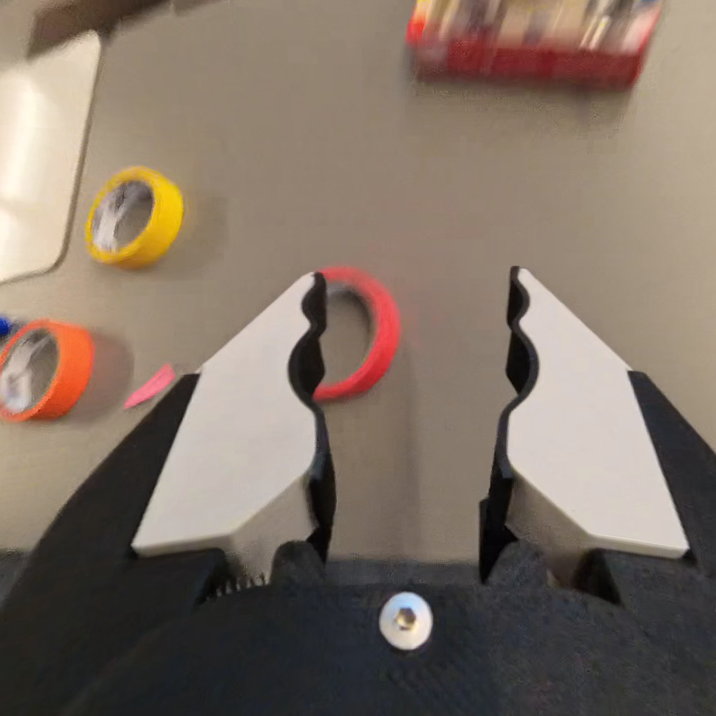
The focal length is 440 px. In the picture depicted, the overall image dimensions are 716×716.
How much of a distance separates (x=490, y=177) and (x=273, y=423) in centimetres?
30.2

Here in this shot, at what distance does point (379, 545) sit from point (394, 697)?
0.921 feet

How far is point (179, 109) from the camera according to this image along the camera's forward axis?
0.489 metres

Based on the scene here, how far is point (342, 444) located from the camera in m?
0.339

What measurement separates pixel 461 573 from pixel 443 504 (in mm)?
494

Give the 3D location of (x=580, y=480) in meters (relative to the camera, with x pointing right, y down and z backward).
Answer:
(0.036, 0.019, -0.068)

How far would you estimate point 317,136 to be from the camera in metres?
0.400

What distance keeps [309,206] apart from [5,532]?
1.343 ft

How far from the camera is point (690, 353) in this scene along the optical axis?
0.799 feet

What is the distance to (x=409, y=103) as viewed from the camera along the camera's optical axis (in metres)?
0.361

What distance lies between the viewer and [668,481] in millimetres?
65

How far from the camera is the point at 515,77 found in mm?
320

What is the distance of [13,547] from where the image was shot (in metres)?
0.466

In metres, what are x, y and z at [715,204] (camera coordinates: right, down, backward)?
(0.231, -0.099, -0.246)

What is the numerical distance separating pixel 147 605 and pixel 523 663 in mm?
46

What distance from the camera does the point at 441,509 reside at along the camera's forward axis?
29.8 centimetres

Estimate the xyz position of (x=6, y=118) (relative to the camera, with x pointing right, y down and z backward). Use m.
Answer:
(-0.464, -0.327, -0.636)
